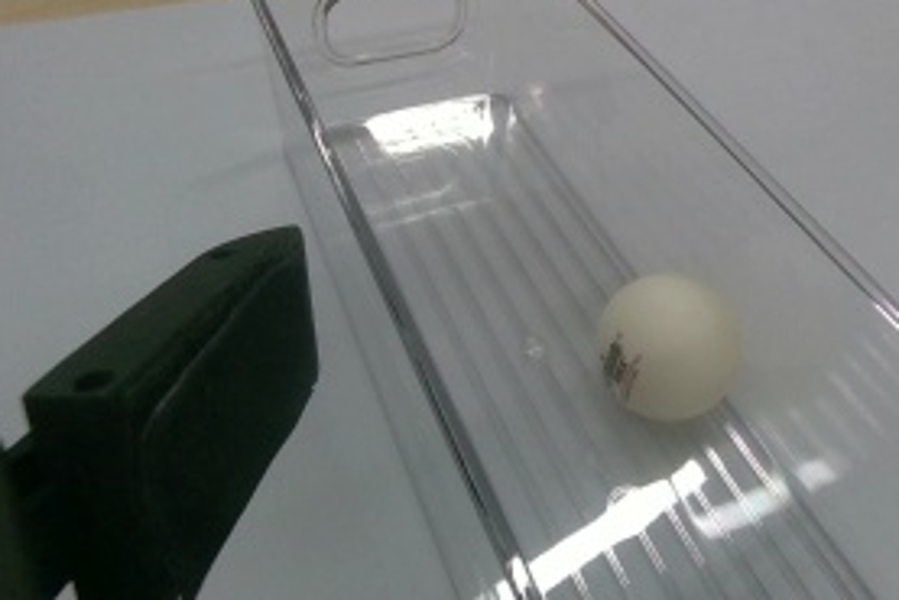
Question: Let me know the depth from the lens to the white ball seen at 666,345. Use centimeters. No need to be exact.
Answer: It's roughly 18 centimeters from the lens.

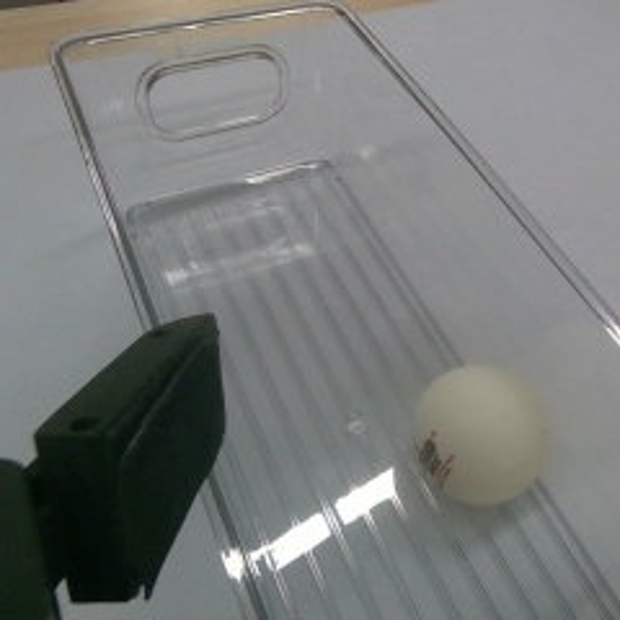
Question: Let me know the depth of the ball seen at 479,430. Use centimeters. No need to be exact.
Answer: It's roughly 15 centimeters from the lens.

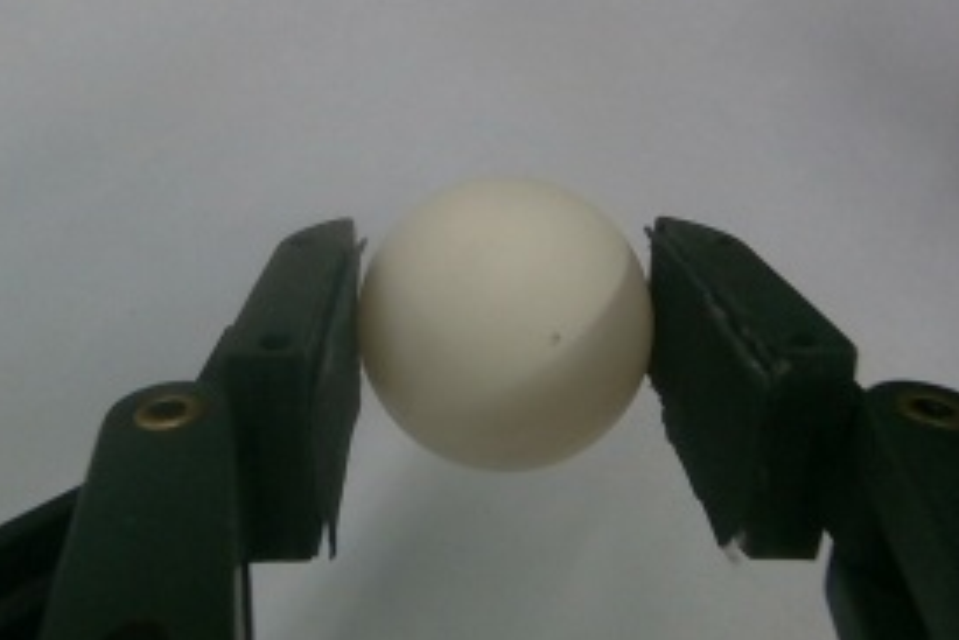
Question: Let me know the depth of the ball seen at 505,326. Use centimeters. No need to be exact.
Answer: It's roughly 8 centimeters from the lens.

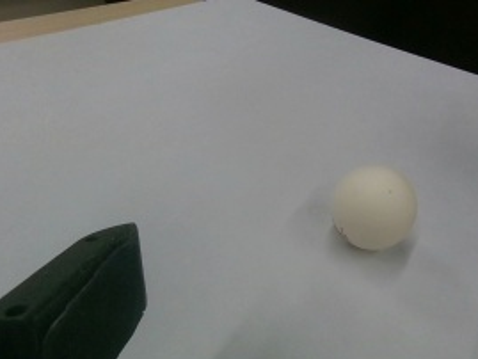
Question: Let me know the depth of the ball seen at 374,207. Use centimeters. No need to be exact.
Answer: It's roughly 16 centimeters from the lens.

